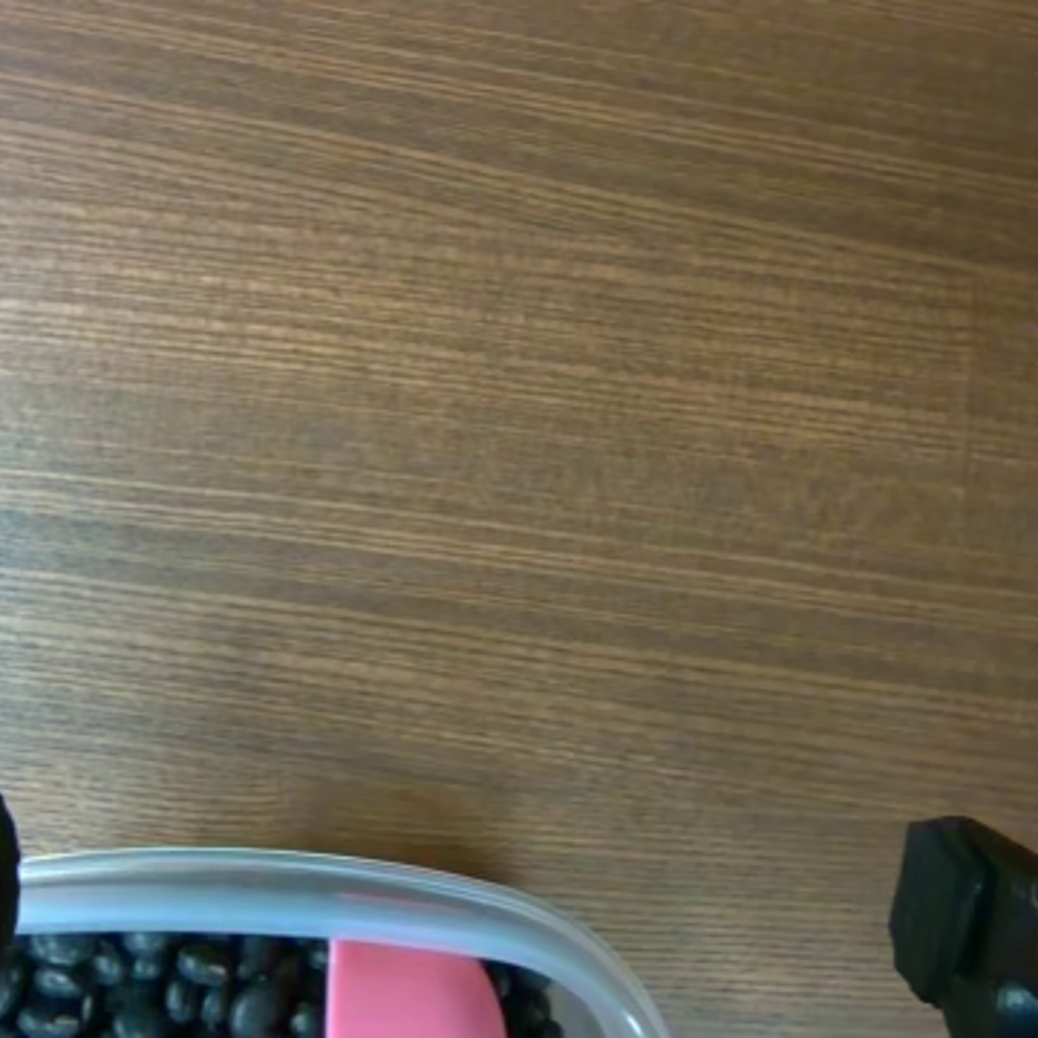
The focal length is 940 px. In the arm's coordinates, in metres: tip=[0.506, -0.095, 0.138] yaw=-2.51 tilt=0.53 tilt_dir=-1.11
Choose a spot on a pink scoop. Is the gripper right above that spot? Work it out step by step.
Pink scoop: pixel (407, 993)
Going straight down, the gripper lands at: (418, 704)
Gap right in the picture ~ -0.004 m
Gap up in the picture ~ -0.046 m
Picture right, in the arm's axes = (cos(yaw), sin(yaw)) = (cos(-2.51), sin(-2.51)) = (-0.807, -0.590)
Picture up, in the arm's axes = (-sin(yaw), cos(yaw)) = (0.590, -0.807)
Move = gap right * picture right + gap up * picture up = -0.004 * (-0.807, -0.590) + (-0.046) * (0.590, -0.807) = (-0.024, 0.039) m
New position = tip + move = (0.506, -0.095) + (-0.024, 0.039) = (0.482, -0.056) m
Length of the move = sqrt((-0.024)**2 + 0.039**2) = 0.046 m
Lined up (within 0.02 m)? 0.046 >= 0.02, so no
